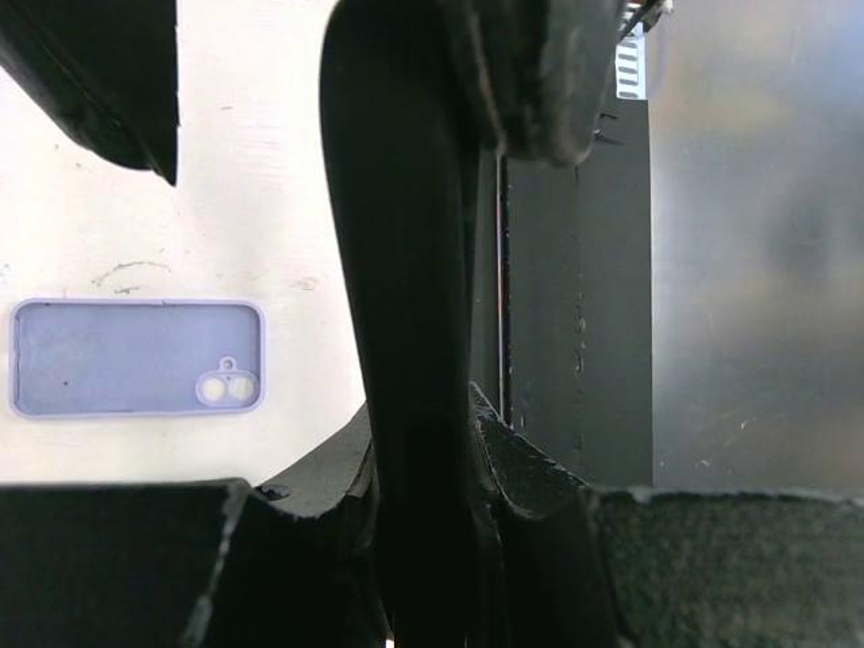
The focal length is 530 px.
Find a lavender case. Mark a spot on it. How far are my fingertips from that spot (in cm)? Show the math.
Where the fingertips would meet: at (433, 393), depth ≈ 14.9 cm
Lavender case: at (88, 357), depth ≈ 33.7 cm
Forward = object depth - fingertip depth = 33.7 - 14.9 = 18.8 cm
Right of the fingertips ≈ -22.1 cm
Down from the fingertips ≈ 0.0 cm
Distance = √(forward² + right² + down²) = √(18.8² + (-22.1)² + 0.0²) = 29.0 cm
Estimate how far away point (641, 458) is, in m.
0.437
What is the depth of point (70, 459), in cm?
33.5
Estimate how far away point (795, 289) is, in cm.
48.2
